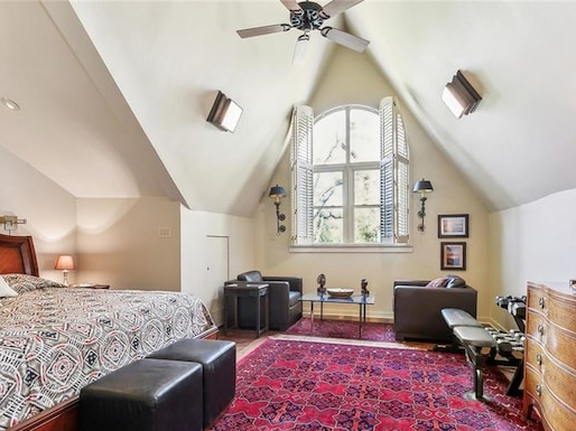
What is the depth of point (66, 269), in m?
3.96
